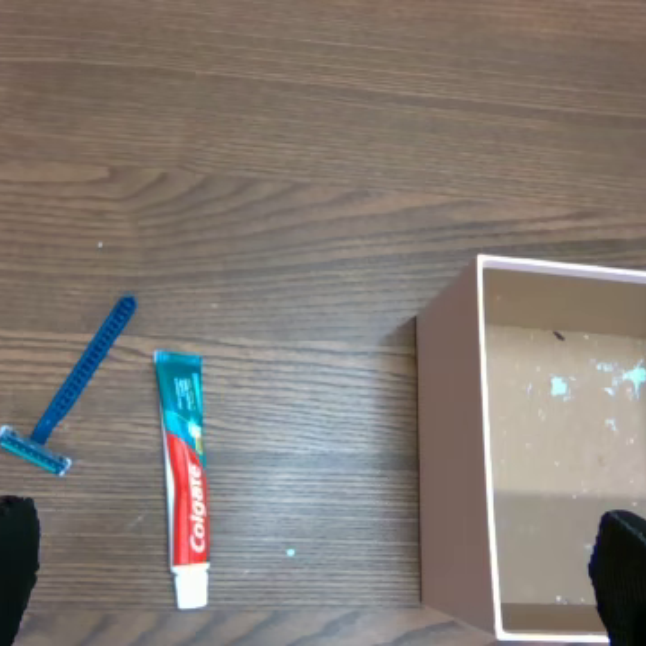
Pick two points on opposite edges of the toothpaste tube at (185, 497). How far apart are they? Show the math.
True span ~ 14.3 cm
Edges: (177, 354), (192, 607)
Span in pixels = sqrt((192 - 177)**2 + (607 - 354)**2) = 253 px
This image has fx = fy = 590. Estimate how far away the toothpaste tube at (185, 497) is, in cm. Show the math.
Distance = focal length * true span / span in pixels = 590 * 14.3 / 253 = 33.3 cm
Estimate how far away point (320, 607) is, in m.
0.338
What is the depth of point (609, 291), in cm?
33.9
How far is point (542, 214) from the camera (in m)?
0.450
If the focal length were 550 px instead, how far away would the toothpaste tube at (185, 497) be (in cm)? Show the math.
Distance = focal length * true span / span in pixels = 550 * 14.3 / 253 = 31.1 cm
